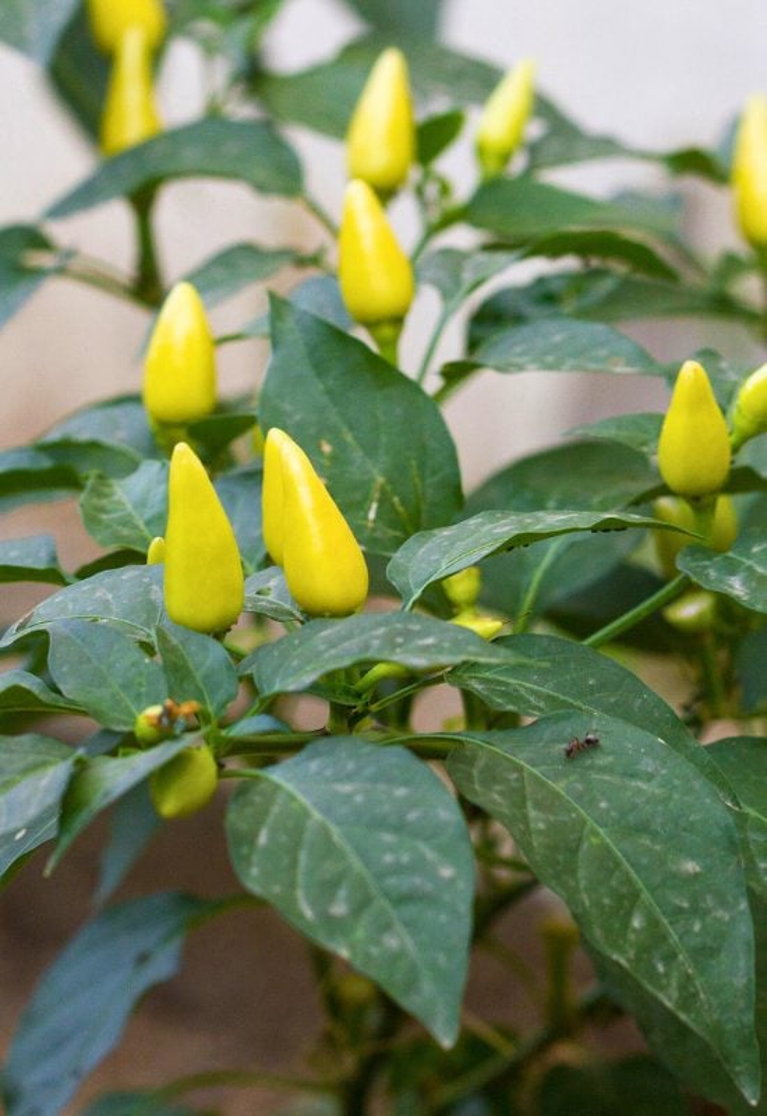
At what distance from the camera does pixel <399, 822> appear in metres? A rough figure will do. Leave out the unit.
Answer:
0.29
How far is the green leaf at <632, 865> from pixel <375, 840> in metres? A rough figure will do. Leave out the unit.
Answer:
0.05
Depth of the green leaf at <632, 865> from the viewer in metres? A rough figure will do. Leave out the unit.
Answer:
0.31
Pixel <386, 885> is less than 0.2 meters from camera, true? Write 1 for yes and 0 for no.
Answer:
0
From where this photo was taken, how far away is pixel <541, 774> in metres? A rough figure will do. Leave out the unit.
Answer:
0.32
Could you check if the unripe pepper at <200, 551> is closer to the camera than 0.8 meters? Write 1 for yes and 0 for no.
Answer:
1
